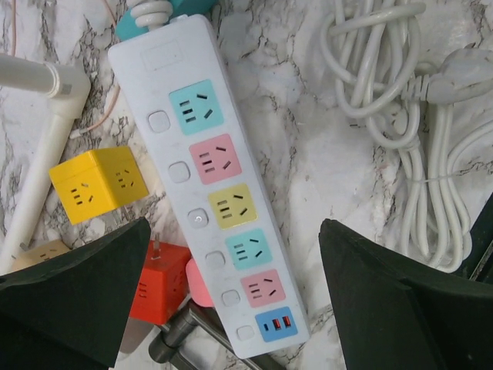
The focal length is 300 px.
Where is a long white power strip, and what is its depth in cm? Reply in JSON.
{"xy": [170, 71], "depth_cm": 21.9}
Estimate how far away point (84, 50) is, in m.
0.317
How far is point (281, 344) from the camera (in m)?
0.294
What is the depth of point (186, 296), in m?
0.342
